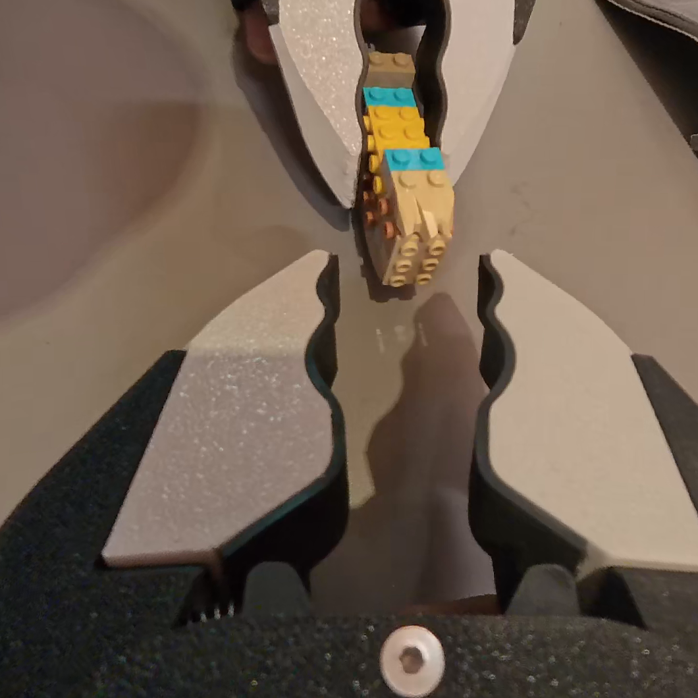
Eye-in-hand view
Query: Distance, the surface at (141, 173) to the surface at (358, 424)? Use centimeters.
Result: I'd say 12 cm.
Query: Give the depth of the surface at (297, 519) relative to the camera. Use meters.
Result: 0.07 m from the camera.
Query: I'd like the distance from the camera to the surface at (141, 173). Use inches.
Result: It's about 8 in away.
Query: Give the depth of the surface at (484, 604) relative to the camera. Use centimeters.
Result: Looks like 15 cm.
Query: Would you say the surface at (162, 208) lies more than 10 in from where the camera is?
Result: no
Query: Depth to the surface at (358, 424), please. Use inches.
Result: The depth is 6 in.
